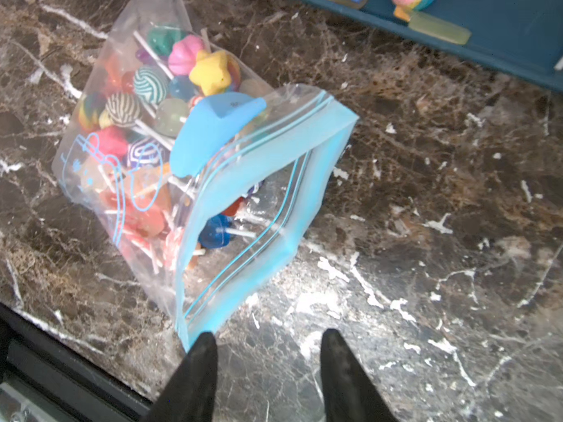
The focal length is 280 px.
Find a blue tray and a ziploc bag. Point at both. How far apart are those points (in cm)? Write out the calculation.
Blue tray: at (524, 7), depth ≈ 12.5 cm
Ziploc bag: at (197, 156), depth ≈ 11.5 cm
Offset across the image ≈ 16.0 cm
Depth offset = 12.5 − 11.5 = 1.0 cm
Straight-line distance = √(offset across the image² + depth offset²) = √(16.0² + 1.0²) = 16.0 cm
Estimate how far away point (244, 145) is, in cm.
11.0
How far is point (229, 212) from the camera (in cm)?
17.1
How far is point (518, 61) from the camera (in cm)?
12.7
